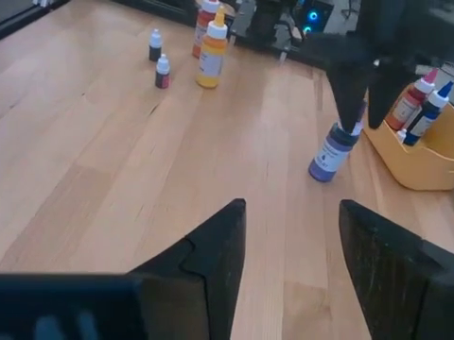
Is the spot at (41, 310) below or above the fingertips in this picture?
The spot at (41, 310) appears below the fingertips in the picture.
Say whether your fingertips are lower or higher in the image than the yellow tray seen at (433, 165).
The fingertips are lower in the image.
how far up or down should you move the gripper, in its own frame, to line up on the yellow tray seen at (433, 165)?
The gripper should go 0.080 m down.
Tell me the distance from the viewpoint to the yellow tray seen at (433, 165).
I'd say 0.395 m.
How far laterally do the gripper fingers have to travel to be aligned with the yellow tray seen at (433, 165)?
0.211 m to the right, approximately.
